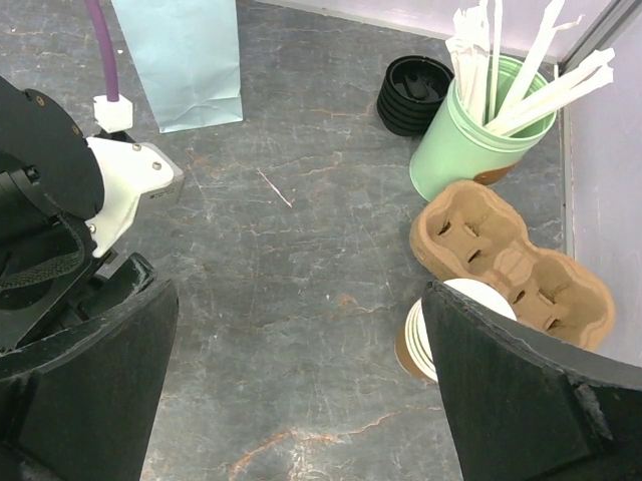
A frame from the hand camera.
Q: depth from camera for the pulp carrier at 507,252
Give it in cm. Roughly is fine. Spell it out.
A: Forty-six centimetres.
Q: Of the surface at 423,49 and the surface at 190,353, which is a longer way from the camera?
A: The surface at 423,49.
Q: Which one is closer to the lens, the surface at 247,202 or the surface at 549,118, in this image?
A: The surface at 549,118.
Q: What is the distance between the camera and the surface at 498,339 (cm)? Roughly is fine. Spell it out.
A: Nine centimetres.
